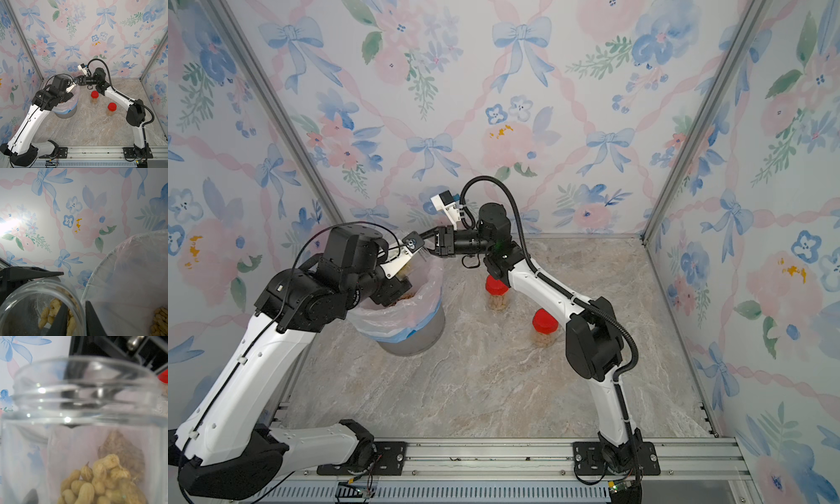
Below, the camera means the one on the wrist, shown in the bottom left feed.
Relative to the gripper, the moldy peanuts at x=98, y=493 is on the right.
